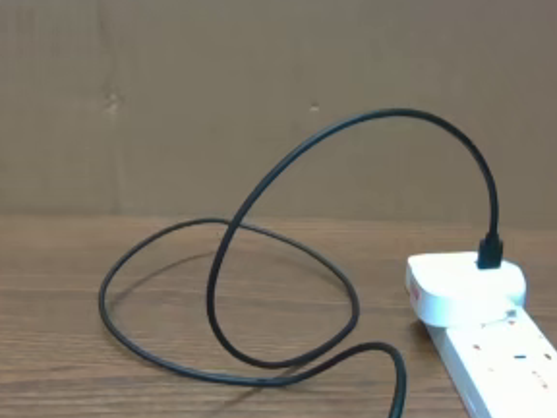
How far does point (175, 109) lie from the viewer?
59.6 centimetres

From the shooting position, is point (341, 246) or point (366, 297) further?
point (341, 246)

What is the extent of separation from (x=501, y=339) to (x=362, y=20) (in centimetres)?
30.0

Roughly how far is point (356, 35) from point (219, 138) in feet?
0.51

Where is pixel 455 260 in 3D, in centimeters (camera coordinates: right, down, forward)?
(11.7, 3.5, 43.3)

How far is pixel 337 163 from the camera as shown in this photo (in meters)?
0.61

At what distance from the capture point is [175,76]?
58.4 centimetres

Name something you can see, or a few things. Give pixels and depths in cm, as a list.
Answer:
- brown cardboard wall (225, 31): 56.7 cm
- socket (513, 362): 37.9 cm

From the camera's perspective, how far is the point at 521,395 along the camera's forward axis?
1.151 feet

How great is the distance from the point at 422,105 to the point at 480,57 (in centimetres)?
6.2

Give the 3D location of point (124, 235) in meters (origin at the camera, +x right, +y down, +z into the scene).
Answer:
(-0.148, 0.025, 0.589)

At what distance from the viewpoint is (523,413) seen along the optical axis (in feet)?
1.11

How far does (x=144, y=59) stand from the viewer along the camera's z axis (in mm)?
578

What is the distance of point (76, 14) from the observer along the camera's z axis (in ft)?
1.85

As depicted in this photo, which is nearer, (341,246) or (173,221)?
(341,246)

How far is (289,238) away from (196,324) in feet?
0.50

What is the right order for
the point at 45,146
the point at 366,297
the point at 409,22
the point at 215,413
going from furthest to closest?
the point at 45,146, the point at 409,22, the point at 366,297, the point at 215,413

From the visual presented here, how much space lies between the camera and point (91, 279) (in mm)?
508
